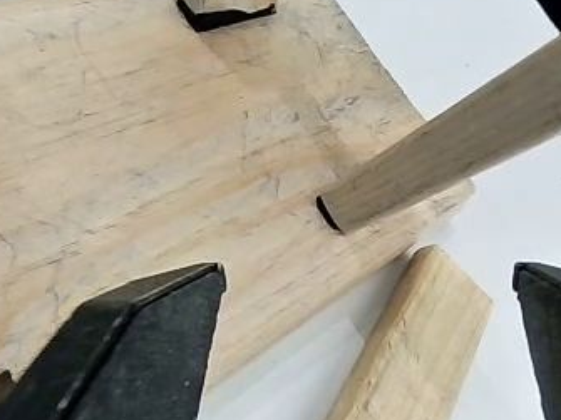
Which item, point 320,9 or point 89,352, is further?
point 320,9

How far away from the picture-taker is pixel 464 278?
19.0cm

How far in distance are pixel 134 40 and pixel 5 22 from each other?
0.118 feet

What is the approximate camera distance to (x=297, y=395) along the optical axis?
17.6cm

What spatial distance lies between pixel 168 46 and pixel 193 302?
0.124m

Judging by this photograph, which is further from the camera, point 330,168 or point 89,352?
point 330,168

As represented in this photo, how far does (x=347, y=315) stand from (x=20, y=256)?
0.346ft

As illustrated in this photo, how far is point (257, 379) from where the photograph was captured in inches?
6.90

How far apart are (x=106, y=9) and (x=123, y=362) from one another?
0.153 m

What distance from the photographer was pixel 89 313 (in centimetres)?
7.6

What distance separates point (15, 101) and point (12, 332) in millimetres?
69

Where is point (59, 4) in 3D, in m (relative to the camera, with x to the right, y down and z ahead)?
(-0.070, -0.066, 0.187)

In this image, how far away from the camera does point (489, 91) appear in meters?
0.116

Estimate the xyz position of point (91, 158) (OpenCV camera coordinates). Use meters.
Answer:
(-0.055, -0.015, 0.167)

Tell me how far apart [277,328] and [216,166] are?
0.057 meters

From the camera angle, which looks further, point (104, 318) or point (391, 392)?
point (391, 392)

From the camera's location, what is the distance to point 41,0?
18.6 centimetres

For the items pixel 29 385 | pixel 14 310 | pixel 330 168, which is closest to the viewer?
pixel 29 385

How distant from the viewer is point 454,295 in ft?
0.609

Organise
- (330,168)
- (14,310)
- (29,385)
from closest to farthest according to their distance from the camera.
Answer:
(29,385) < (14,310) < (330,168)

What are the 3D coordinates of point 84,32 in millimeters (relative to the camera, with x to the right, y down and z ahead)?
(-61, -57, 185)

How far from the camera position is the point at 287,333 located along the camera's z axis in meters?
0.163

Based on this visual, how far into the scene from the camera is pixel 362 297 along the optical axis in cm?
19.6
